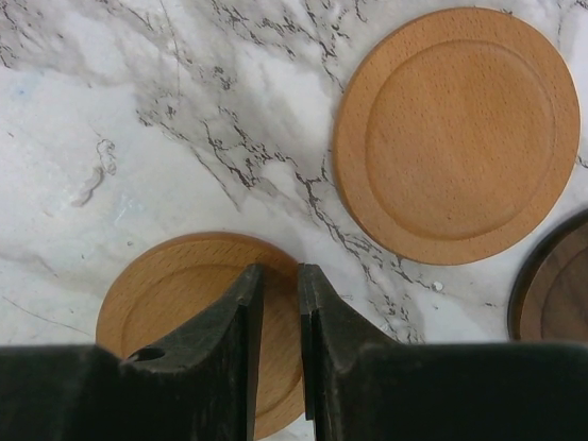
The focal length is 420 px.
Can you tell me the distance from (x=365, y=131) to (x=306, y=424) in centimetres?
12.6

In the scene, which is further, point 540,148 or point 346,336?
point 540,148

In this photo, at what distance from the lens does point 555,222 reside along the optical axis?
0.536ft

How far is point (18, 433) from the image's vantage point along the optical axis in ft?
0.100

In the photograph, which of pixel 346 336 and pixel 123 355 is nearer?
pixel 346 336

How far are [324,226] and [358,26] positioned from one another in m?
0.071

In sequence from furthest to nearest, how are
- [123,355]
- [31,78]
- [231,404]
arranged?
[123,355] > [31,78] > [231,404]

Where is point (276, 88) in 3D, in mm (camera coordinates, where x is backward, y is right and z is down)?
(-144, -6, -45)

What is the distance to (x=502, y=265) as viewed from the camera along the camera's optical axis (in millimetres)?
167

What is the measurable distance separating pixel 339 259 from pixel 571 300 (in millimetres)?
97

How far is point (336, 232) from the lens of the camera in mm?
158

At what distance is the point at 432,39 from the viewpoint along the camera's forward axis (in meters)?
0.136

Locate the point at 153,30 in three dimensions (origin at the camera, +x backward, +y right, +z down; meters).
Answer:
(-0.136, -0.046, -0.062)

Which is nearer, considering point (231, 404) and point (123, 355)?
point (231, 404)

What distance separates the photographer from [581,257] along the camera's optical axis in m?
0.162

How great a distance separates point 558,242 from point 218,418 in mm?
149

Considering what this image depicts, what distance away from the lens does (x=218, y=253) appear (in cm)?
15.3

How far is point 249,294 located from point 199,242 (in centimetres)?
4.9

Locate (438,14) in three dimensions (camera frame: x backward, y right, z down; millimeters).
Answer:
(-134, 47, -67)

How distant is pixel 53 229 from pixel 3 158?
2.8cm

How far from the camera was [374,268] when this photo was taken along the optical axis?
6.43 inches

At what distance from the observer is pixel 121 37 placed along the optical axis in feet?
0.447

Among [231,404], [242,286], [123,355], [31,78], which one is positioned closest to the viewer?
[231,404]
